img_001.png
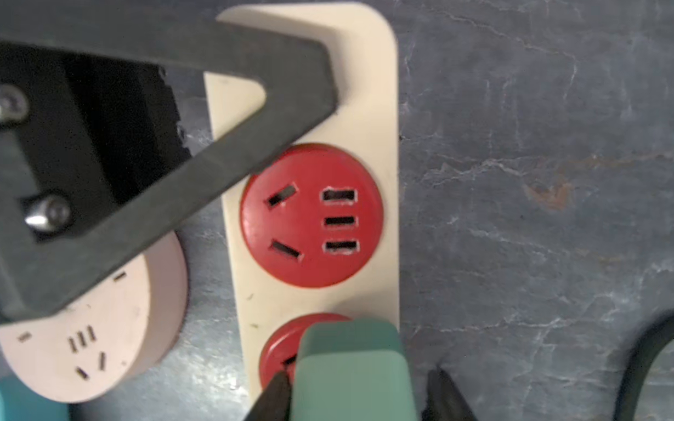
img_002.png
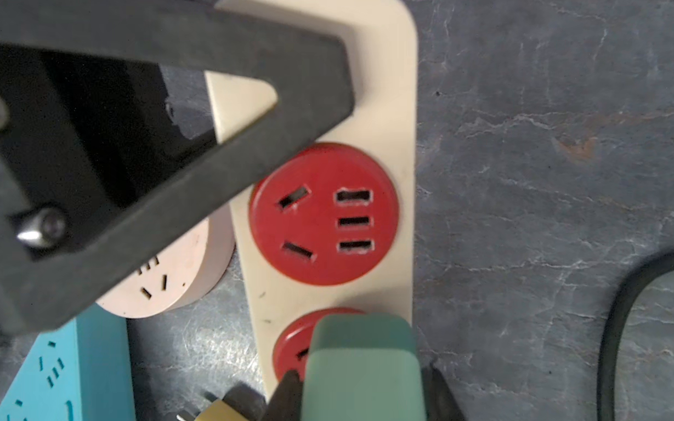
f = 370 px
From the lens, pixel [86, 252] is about 7 cm away.
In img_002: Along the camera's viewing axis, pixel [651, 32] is 17 cm out.
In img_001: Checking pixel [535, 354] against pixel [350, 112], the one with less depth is pixel [350, 112].
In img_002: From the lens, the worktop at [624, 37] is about 17 cm away.
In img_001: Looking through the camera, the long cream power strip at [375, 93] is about 9 cm away.
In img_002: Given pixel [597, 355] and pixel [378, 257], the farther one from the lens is pixel [597, 355].
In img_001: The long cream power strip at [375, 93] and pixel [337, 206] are 3 cm apart.
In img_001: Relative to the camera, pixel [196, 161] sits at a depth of 8 cm.
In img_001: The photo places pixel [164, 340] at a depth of 21 cm.
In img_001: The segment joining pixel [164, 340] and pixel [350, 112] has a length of 17 cm.
